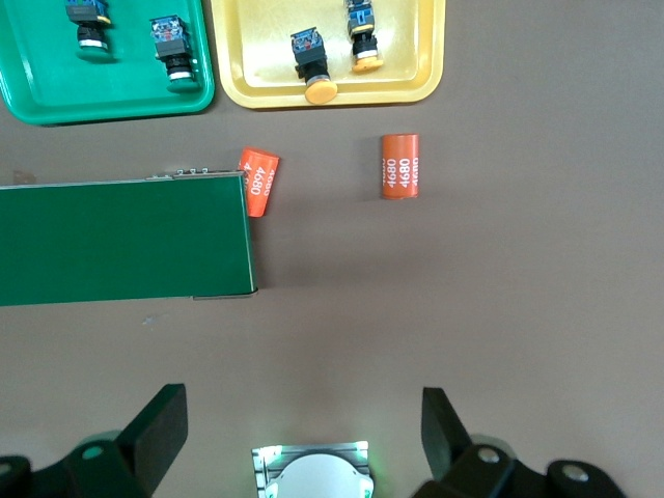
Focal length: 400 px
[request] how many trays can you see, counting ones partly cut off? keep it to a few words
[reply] two trays
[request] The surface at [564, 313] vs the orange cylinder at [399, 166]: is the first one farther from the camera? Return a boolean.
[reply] true
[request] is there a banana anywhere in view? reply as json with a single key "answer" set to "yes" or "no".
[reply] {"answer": "no"}
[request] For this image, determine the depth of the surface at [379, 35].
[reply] 48.6 cm
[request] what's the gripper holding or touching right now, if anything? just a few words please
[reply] nothing, it's empty
